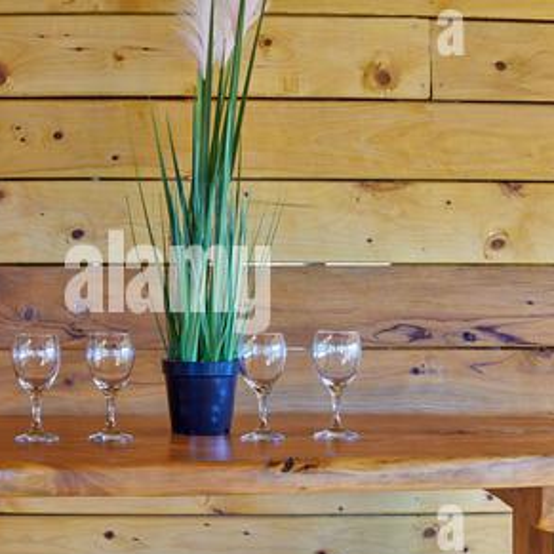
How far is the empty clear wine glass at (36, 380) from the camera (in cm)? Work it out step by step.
Edge pixels: (36, 332), (36, 443)
Real size ~ 14.9 cm
Size in pixels = 443 - 332 = 111 px
Focal length ~ 860 px
Depth = focal length * real size / size in pixels = 860 * 14.9 / 111 = 115.4 cm
